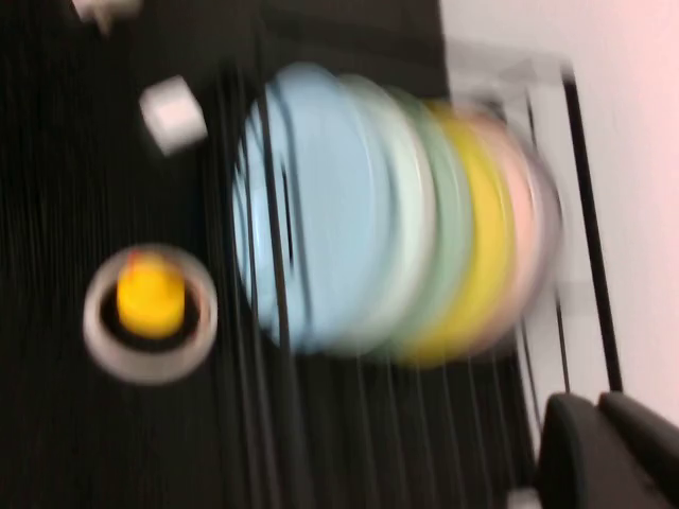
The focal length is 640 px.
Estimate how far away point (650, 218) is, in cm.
52.5
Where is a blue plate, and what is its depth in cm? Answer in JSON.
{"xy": [333, 191], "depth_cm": 44.1}
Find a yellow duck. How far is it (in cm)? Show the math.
Location: (150, 283)
Opposite edges: (150, 255), (150, 338)
Span in the image = 338 − 255 = 83 px
Physical span ≈ 6.4 cm
Depth = focal length × physical span / span in the image = 640 × 6.4 / 83 = 49.3 cm
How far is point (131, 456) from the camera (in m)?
0.47
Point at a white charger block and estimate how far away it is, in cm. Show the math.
Location: (171, 110)
Opposite edges: (157, 83), (187, 144)
Span in the image = √((187 − 157)² + (144 − 83)²) = 68 px
Physical span ≈ 5.3 cm
Depth = focal length × physical span / span in the image = 640 × 5.3 / 68 = 49.9 cm
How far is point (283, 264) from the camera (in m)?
0.49
